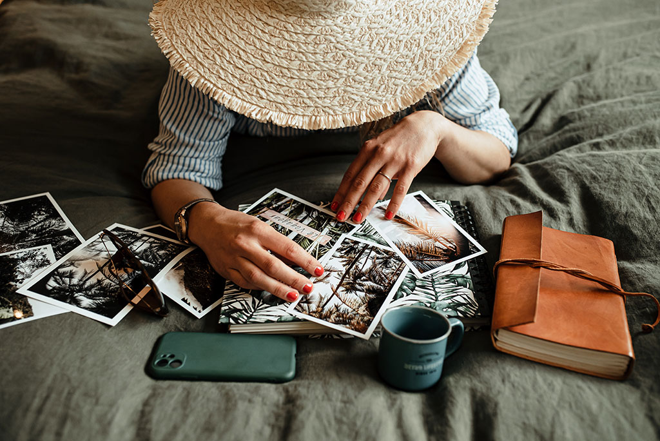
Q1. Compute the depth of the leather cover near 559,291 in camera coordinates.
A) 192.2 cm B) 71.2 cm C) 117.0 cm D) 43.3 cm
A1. B) 71.2 cm

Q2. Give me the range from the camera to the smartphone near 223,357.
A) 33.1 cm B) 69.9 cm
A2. B) 69.9 cm

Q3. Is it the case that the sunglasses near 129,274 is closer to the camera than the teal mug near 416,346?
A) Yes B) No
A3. B) No

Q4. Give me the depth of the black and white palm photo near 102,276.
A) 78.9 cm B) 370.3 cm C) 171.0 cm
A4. A) 78.9 cm

